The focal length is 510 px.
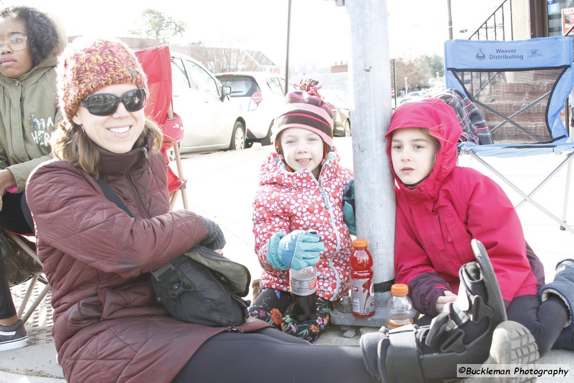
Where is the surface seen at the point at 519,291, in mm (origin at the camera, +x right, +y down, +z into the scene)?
(970, 419, 2123)

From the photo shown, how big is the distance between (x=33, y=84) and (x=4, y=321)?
1.30m

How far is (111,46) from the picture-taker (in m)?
2.04

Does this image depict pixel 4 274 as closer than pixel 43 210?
No

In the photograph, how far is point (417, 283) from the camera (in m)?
2.30

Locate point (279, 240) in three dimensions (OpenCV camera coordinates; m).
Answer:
(-0.04, 0.23, 2.38)

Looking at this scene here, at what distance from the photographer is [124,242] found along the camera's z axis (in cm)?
179

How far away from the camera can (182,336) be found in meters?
1.77

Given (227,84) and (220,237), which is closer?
(220,237)

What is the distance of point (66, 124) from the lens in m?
2.06

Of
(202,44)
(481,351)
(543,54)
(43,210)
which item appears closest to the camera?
(481,351)

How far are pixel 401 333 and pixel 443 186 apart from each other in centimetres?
90

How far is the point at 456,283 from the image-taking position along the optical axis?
2.36m

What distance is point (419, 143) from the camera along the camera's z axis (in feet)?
7.79

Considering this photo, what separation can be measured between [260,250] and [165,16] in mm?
49036

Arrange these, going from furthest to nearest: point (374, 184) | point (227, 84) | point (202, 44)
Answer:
point (202, 44) > point (227, 84) > point (374, 184)

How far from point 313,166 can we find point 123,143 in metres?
1.05

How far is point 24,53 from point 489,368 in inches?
109

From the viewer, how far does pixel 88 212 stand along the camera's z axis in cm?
180

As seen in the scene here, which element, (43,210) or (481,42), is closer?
(43,210)

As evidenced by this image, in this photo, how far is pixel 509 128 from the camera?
13.6 ft

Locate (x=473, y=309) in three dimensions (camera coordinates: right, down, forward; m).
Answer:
(0.57, 0.36, 1.56)

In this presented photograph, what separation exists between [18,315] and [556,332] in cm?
279
